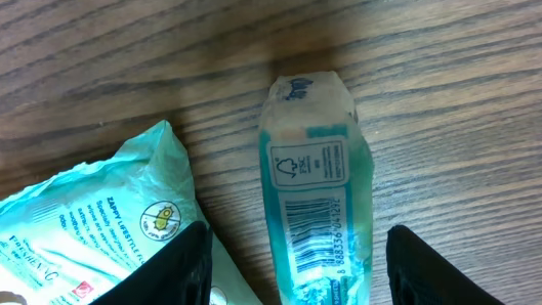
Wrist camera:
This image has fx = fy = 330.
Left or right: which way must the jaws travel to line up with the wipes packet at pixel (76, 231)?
left
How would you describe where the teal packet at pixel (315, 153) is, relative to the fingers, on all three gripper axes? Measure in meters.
0.002m to the right / 0.033m up / 0.006m back
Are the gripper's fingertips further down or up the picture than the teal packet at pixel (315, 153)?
down
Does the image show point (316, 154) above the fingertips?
yes
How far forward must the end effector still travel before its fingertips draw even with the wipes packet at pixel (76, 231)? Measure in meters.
0.007m
